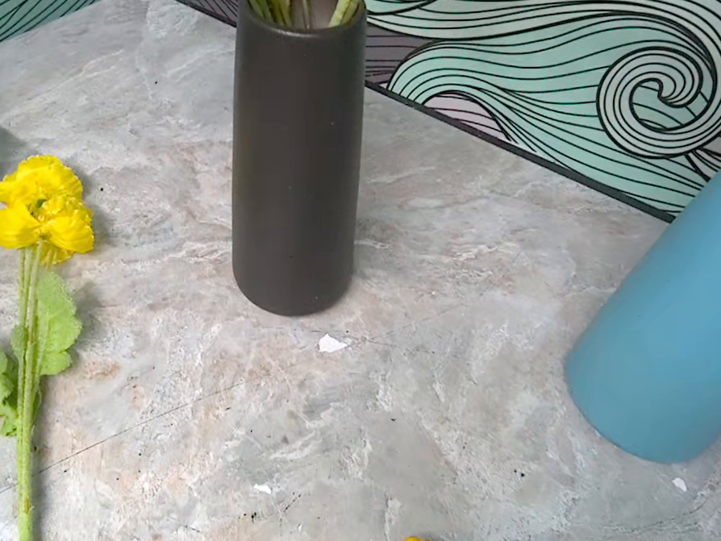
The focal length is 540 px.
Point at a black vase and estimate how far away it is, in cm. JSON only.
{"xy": [298, 68], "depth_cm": 29.5}
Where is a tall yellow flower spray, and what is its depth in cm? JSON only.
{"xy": [40, 226], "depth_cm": 42.7}
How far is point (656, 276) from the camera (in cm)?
31.7
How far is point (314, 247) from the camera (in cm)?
38.6
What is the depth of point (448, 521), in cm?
34.3
